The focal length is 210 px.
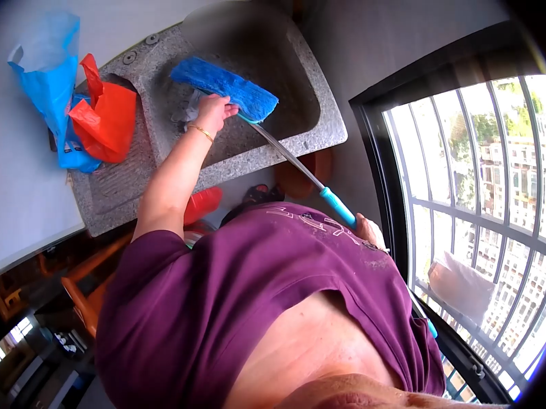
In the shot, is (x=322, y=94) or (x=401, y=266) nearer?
(x=322, y=94)

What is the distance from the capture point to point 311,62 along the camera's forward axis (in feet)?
1.594

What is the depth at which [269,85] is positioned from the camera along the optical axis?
642 mm

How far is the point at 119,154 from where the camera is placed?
1.485 feet

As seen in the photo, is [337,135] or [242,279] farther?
[337,135]

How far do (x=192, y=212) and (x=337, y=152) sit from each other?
2.280 ft

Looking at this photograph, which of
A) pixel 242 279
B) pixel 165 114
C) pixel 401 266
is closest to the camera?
pixel 242 279

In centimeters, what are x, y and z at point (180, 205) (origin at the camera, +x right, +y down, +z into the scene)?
(-15.3, 0.2, 32.5)

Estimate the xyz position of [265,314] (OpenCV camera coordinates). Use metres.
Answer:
(-0.004, 0.085, 0.148)

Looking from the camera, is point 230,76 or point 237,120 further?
point 237,120

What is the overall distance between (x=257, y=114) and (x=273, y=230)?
0.369 metres

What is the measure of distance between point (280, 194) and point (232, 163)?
0.749 metres

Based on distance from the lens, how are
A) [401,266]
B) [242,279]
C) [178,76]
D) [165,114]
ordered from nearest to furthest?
[242,279] < [178,76] < [165,114] < [401,266]

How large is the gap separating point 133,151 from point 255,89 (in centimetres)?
40.0

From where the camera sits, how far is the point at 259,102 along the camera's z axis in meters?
0.498

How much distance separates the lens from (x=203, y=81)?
1.565ft

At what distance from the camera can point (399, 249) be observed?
28.74 inches

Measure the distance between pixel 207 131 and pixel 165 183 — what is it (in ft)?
0.518

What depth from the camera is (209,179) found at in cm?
52.3

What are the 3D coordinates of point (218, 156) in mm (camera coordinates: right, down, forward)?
(-187, -168, 703)

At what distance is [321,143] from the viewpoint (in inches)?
21.07

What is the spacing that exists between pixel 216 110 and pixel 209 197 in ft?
2.265

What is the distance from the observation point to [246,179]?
1.275 metres
